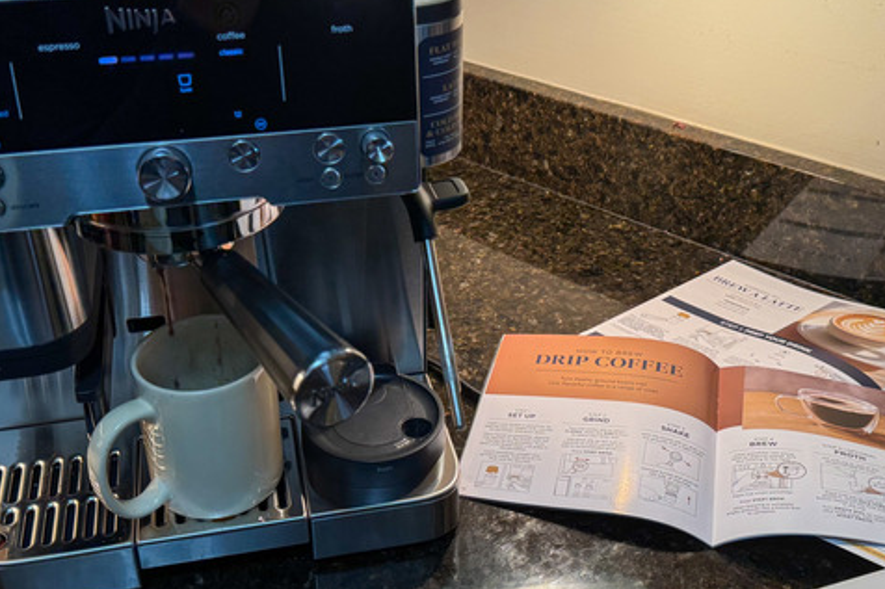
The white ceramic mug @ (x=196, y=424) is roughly ten centimetres across.
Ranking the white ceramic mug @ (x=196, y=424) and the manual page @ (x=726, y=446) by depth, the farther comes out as the manual page.
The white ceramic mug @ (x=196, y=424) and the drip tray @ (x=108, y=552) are eight centimetres apart.
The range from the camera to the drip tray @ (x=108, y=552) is sixty-seven centimetres.
